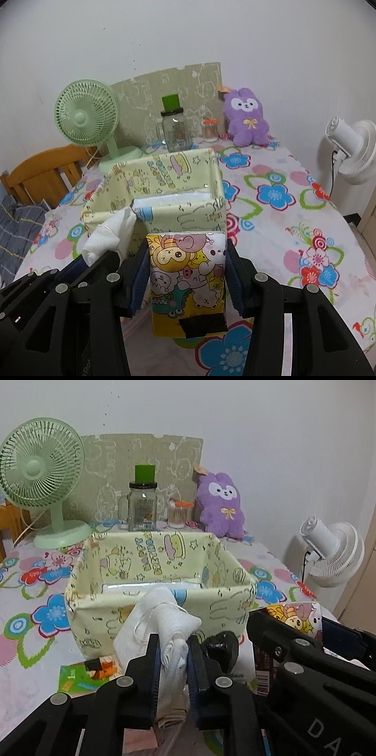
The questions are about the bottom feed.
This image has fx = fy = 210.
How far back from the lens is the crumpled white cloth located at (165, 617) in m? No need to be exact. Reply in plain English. In camera coordinates, the crumpled white cloth located at (165, 617) has a depth of 0.12 meters.
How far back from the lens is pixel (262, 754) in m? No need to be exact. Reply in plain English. In camera coordinates, pixel (262, 754) has a depth of 0.04 meters.
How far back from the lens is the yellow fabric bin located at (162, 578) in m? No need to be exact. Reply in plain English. In camera coordinates, the yellow fabric bin located at (162, 578) has a depth of 0.35 meters.
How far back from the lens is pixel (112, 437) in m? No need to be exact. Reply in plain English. In camera coordinates, pixel (112, 437) has a depth of 0.52 meters.
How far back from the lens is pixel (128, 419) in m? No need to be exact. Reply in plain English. In camera coordinates, pixel (128, 419) has a depth of 0.50 meters.
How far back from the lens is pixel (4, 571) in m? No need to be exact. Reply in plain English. In camera coordinates, pixel (4, 571) has a depth of 0.34 meters.
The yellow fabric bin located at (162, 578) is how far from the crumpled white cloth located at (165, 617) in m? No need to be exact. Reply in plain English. Going straight from the crumpled white cloth located at (165, 617) to the yellow fabric bin located at (162, 578) covers 0.23 meters.
